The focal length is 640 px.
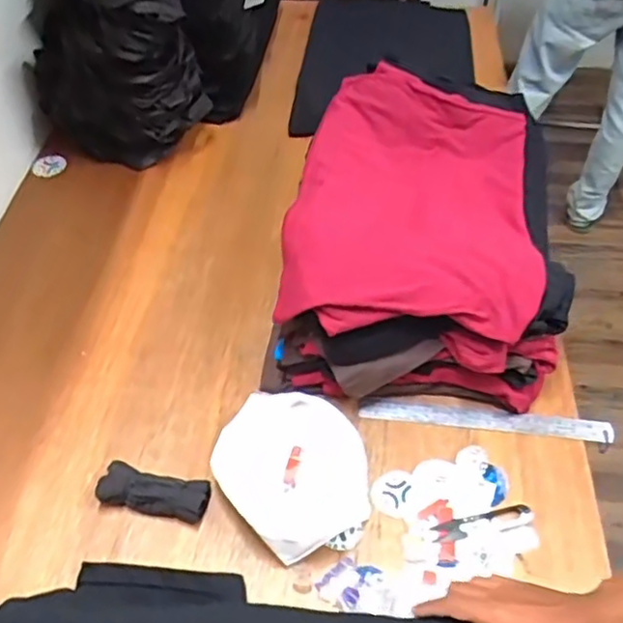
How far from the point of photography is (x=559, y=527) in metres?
0.730

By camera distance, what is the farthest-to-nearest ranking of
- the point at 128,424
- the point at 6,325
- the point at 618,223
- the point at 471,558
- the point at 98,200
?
the point at 618,223 > the point at 98,200 > the point at 6,325 > the point at 128,424 > the point at 471,558

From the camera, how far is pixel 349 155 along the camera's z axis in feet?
3.084

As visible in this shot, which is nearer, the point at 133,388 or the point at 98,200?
the point at 133,388

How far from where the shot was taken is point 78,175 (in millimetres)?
1129

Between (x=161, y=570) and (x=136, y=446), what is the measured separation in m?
0.161

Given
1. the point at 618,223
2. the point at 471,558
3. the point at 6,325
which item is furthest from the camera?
the point at 618,223

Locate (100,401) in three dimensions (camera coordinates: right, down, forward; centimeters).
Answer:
(-27.6, 11.8, 85.5)

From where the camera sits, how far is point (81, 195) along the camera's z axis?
1.081 m

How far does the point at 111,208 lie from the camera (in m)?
1.063

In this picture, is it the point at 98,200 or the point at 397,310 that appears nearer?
the point at 397,310

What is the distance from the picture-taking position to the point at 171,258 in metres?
1.027

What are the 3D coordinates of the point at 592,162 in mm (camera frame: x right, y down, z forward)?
(989, -524, 2182)

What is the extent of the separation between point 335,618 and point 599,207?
1.856 m

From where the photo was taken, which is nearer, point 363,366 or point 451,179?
point 363,366

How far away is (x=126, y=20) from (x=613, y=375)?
1.531 m

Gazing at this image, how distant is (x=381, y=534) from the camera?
73.6 cm

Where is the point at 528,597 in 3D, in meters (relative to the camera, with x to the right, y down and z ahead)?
(0.196, 0.258, 0.566)

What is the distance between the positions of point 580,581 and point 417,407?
0.899 ft

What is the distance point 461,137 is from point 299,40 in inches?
21.53

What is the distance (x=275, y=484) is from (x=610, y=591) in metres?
0.375

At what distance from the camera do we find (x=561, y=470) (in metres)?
0.780

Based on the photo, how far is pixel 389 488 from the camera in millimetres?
772
